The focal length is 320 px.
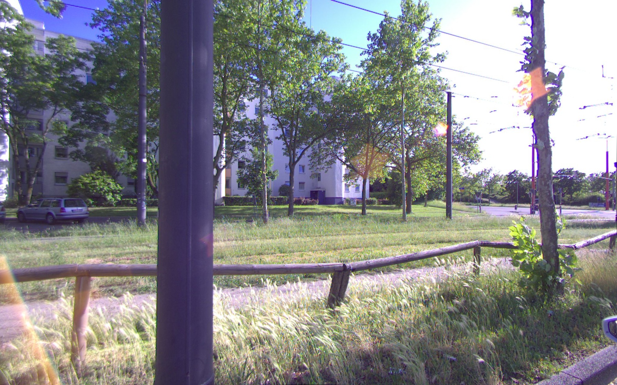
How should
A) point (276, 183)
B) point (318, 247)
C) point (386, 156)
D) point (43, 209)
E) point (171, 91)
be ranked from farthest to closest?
point (276, 183) > point (386, 156) > point (43, 209) > point (318, 247) > point (171, 91)

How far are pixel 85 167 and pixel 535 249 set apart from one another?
43.0 metres

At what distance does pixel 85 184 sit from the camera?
3196 cm

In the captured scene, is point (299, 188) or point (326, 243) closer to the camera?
point (326, 243)

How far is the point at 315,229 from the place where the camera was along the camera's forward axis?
41.9 feet

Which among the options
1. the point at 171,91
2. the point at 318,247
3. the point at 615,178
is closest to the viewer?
the point at 171,91

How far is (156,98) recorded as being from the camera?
1.81 m

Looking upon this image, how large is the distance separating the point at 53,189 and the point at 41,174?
1.85 metres

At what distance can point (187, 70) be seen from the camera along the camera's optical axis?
181cm

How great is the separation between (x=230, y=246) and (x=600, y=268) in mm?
7407

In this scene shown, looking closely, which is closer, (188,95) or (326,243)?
(188,95)

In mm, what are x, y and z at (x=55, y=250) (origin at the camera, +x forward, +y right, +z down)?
(7782, -6292, 1316)

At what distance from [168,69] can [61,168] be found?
42.5 m

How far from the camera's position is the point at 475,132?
31915 millimetres

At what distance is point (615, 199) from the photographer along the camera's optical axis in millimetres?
23416

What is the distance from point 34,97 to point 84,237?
22834mm

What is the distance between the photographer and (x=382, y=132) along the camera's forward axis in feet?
118

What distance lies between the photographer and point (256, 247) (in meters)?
8.24

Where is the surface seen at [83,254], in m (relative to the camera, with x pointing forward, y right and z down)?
(6.85, -4.93, 1.24)

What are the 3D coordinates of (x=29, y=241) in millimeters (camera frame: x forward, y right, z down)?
(8789, -7831, 1249)

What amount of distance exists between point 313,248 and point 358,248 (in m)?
1.22

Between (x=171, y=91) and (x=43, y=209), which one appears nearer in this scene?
(x=171, y=91)

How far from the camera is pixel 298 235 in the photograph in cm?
1122
